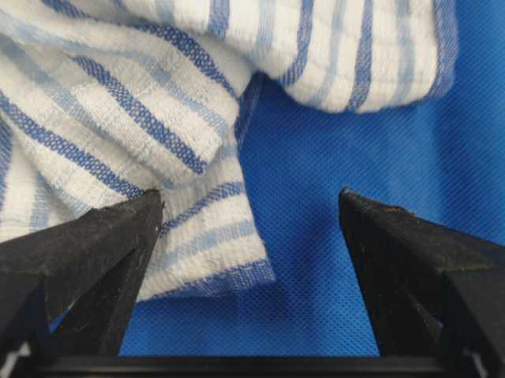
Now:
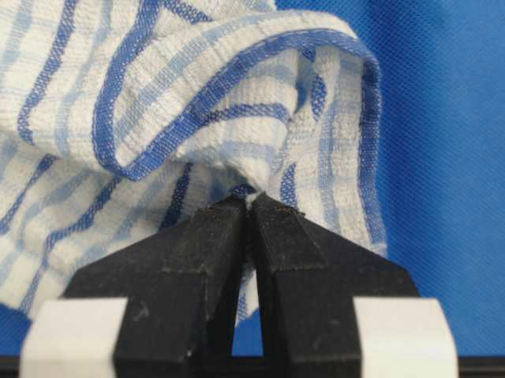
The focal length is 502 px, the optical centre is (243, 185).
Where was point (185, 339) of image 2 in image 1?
on the gripper
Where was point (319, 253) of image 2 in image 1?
on the gripper
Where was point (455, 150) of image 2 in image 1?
out of view
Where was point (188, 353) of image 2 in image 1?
on the gripper
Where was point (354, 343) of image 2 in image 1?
on the gripper
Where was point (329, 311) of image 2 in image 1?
on the gripper
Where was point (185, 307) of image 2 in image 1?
on the gripper
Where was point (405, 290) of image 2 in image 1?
on the gripper
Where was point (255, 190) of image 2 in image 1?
moved
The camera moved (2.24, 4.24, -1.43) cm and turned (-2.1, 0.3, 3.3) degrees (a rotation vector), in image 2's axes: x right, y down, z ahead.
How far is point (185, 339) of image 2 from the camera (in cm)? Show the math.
Same point in image 1: it moves with the camera, so can't triangulate
Depth by eye ≈ 7.3 cm
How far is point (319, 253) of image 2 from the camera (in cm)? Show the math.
Same point in image 1: it moves with the camera, so can't triangulate
Depth by eye ≈ 10.2 cm
